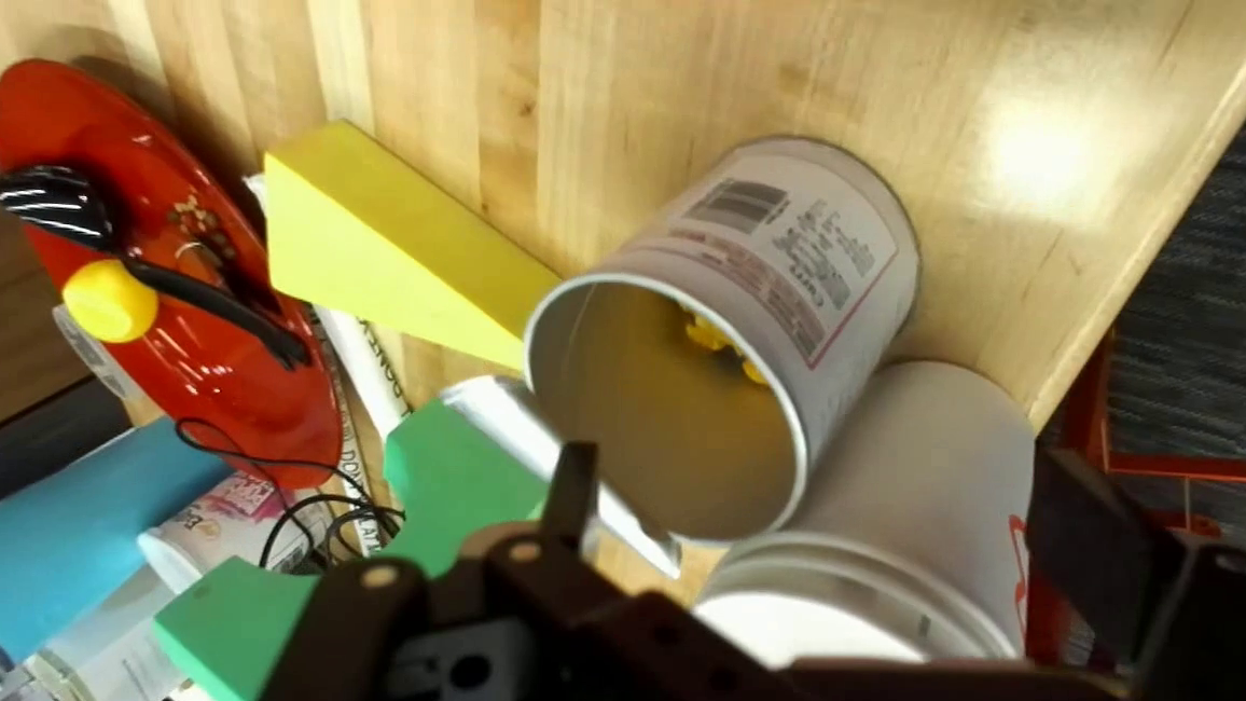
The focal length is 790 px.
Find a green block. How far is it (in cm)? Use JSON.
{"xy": [456, 485], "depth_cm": 35.4}
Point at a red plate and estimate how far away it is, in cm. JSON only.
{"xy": [252, 411], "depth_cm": 48.7}
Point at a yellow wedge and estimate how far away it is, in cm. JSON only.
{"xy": [403, 252], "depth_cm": 28.1}
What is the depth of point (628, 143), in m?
0.251
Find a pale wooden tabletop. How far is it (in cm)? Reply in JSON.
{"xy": [1007, 65], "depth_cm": 18.4}
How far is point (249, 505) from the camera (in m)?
0.496
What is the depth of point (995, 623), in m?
0.164
